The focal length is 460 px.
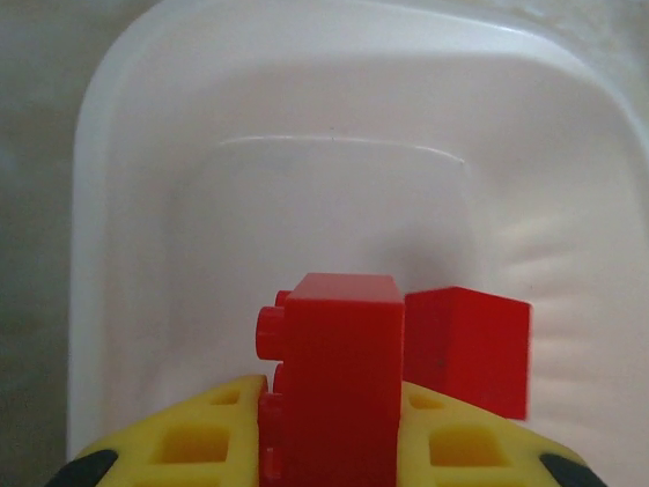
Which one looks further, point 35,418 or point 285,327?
point 35,418

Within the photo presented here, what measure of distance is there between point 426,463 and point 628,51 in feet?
0.96

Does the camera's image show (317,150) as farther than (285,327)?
Yes

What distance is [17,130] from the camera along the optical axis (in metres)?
0.14

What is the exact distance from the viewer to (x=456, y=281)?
0.18 meters

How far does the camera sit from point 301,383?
0.221 feet

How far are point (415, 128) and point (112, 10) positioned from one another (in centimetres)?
12.1

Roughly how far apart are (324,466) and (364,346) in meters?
0.02

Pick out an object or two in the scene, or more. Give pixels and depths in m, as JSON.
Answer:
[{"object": "red lego", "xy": [337, 385], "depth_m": 0.067}, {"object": "translucent white tray", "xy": [308, 96], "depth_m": 0.168}]

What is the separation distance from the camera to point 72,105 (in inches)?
5.83

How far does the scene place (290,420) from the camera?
0.222 ft

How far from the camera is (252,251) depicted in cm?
15.7

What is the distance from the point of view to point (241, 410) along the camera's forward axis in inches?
3.00

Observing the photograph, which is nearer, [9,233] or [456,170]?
[9,233]

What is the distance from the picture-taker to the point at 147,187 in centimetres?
14.8

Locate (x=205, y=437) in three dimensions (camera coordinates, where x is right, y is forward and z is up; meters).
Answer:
(-0.018, 0.071, -0.030)

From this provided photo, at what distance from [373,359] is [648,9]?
328 mm

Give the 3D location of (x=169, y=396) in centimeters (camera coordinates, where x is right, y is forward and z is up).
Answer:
(-4.7, 13.9, -4.7)
